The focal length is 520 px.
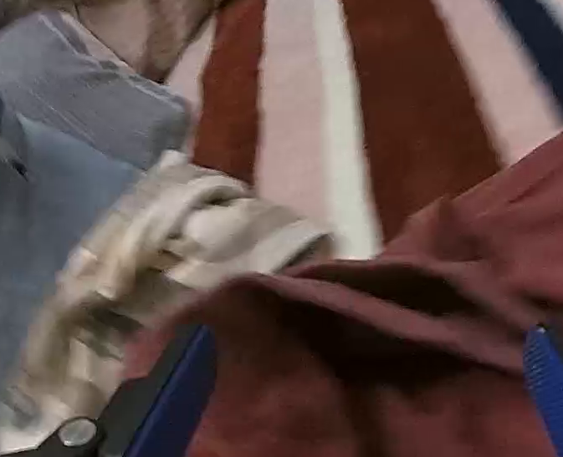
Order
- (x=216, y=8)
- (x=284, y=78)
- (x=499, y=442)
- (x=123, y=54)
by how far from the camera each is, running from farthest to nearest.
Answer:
1. (x=216, y=8)
2. (x=123, y=54)
3. (x=284, y=78)
4. (x=499, y=442)

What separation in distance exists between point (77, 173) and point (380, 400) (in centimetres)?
28.7

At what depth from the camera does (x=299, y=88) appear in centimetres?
36.7

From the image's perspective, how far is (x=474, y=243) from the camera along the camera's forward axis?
0.634ft

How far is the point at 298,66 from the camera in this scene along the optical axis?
1.263 ft

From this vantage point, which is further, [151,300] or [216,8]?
[216,8]

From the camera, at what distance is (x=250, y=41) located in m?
0.455

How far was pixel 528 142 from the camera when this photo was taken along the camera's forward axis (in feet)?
0.732

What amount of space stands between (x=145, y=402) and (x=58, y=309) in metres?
0.225

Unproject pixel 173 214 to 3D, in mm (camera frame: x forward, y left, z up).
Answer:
(273, 58, 7)

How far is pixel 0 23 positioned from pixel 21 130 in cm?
19.8

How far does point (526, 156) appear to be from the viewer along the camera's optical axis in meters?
0.213

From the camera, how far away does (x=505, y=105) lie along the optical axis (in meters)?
0.243

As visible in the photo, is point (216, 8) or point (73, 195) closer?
point (73, 195)

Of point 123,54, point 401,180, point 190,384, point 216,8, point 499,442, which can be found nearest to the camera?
point 190,384

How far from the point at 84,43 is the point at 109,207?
0.678 ft

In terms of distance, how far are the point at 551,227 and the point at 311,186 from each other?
0.502 feet

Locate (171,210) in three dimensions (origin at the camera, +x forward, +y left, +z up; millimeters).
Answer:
(275, 60, 9)

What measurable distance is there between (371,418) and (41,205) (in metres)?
0.284

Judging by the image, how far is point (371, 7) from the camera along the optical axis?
366mm

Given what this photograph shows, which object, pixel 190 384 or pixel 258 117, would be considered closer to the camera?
pixel 190 384

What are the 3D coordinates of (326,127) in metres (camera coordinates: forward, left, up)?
(0.324, -0.028, 0.065)

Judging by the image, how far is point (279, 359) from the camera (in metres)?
0.157
